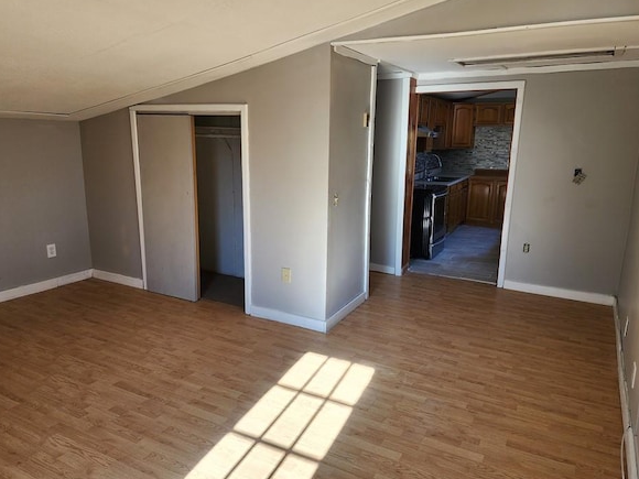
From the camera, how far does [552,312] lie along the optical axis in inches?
153

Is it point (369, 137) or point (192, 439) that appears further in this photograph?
point (369, 137)

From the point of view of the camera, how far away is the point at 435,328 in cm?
354

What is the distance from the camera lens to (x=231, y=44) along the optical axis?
272 cm

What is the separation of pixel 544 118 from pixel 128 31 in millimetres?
3577

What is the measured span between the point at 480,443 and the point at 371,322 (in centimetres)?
154

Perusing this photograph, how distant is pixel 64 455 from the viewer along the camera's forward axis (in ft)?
7.01

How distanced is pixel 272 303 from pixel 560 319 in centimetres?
247

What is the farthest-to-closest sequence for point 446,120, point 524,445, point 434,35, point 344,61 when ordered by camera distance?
point 446,120
point 344,61
point 434,35
point 524,445

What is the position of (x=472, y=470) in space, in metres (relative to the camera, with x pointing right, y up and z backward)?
(0.71, -1.08, -2.03)

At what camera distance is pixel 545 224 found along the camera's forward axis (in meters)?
4.19

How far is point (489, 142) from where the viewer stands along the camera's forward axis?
746 centimetres

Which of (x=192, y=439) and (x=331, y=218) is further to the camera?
(x=331, y=218)

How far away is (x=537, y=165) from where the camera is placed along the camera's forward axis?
13.6 ft

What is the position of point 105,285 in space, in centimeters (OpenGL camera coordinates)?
(-217, -47, -448)

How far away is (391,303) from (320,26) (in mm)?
2462

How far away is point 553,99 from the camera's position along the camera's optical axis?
3977 mm

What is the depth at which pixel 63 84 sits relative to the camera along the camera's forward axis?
9.86 feet

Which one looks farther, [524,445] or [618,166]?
[618,166]

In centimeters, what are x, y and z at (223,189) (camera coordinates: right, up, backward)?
(-101, 52, -460)

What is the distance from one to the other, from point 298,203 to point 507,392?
1.92 m

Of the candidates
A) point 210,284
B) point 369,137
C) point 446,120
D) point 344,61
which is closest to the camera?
point 344,61

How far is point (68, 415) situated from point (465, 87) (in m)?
4.25
